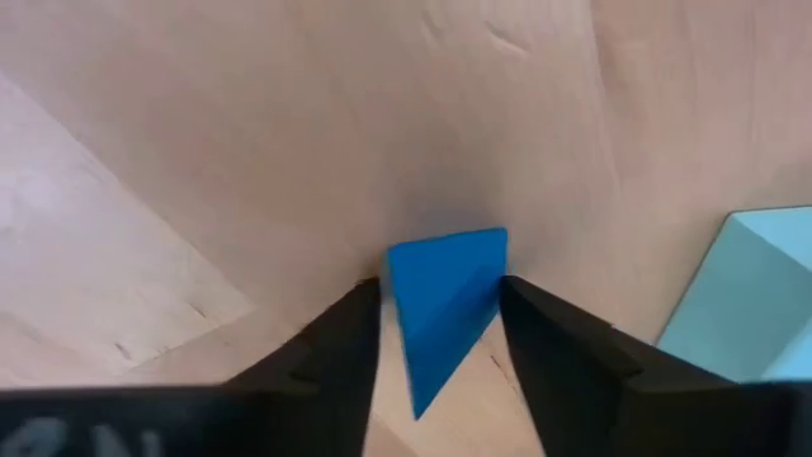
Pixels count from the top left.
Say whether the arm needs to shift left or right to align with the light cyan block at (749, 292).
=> Right.
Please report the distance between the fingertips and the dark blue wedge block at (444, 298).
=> 0.016 m.
